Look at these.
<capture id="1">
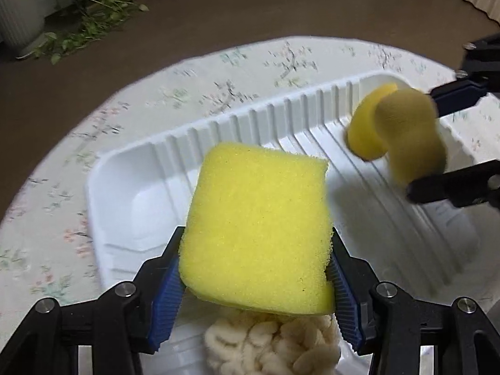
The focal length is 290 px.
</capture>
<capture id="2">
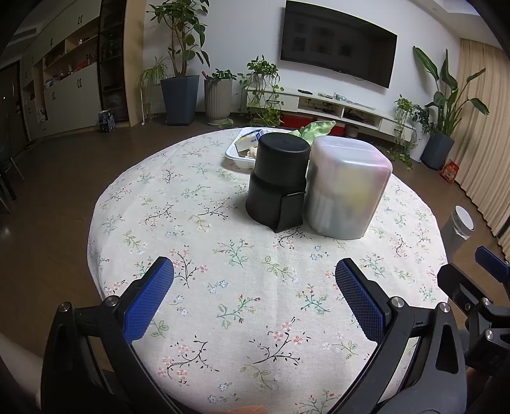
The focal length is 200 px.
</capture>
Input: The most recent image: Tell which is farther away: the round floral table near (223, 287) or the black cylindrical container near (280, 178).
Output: The black cylindrical container sits farther back.
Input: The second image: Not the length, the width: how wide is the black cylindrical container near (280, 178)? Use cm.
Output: I'd say 7.5 centimeters.
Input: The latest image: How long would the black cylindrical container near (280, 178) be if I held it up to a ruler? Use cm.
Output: Probably 13.5 centimeters.
